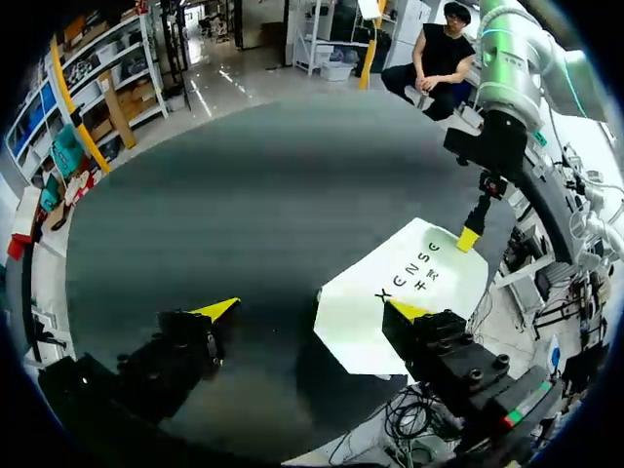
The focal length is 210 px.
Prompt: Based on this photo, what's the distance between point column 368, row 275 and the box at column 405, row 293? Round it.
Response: 5 centimeters

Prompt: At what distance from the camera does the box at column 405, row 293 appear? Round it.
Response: 21 centimeters

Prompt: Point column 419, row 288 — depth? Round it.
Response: 21 centimeters

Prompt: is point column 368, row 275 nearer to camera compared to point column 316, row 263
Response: Yes

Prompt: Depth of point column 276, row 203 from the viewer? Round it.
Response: 33 centimeters

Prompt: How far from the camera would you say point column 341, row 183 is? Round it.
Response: 36 centimeters

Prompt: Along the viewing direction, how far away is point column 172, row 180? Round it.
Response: 33 centimeters

